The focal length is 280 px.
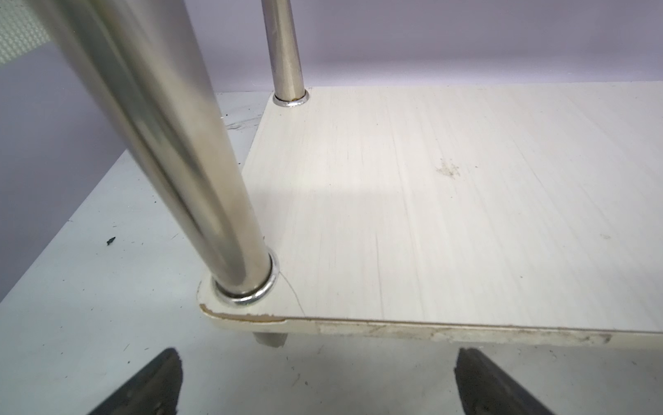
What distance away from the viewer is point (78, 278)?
0.205 meters

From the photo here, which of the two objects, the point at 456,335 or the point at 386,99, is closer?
the point at 456,335

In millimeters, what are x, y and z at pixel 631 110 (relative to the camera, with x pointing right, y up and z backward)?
(220, 66, -207)

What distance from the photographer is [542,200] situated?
0.153 metres

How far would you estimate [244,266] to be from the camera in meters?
0.108

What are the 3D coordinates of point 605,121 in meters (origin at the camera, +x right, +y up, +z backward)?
(0.193, 0.057, -0.199)

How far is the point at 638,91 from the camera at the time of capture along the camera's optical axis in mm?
226

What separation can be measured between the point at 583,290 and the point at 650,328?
22mm

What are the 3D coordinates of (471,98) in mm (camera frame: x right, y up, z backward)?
(113, 83, -227)

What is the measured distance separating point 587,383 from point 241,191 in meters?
0.203

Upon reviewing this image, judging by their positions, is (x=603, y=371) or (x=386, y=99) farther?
(x=386, y=99)

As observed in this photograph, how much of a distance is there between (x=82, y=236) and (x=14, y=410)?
12.1 cm

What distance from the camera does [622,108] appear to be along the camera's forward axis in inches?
8.26

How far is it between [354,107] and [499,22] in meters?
0.278

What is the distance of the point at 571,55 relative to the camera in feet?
1.249

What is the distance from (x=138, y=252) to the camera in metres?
0.218

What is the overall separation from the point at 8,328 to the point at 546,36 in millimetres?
605

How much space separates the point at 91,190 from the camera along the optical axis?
0.885ft

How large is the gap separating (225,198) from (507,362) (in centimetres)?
17.6

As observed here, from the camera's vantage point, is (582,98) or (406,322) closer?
(406,322)

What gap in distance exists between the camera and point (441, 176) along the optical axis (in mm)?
168

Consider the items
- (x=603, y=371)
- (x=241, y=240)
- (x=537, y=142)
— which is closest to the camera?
(x=241, y=240)

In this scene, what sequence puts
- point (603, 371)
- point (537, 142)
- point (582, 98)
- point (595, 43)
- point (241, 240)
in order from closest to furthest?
point (241, 240)
point (603, 371)
point (537, 142)
point (582, 98)
point (595, 43)
